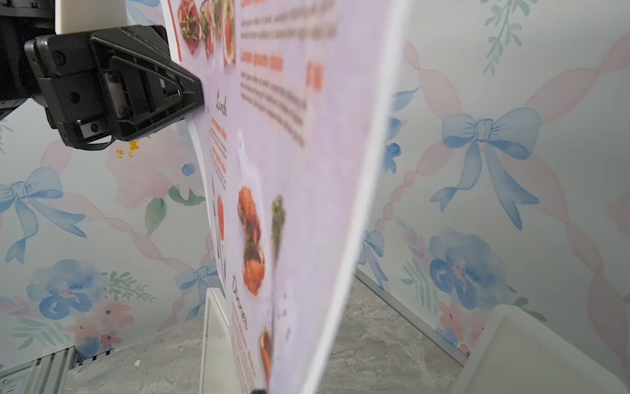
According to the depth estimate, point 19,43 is 0.24 metres from the camera.
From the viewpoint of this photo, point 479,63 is 0.49 metres away.
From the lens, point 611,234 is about 0.40 metres away.
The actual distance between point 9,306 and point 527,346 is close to 0.89 metres.
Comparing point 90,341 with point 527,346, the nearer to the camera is point 527,346.
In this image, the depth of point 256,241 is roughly 0.11 metres.
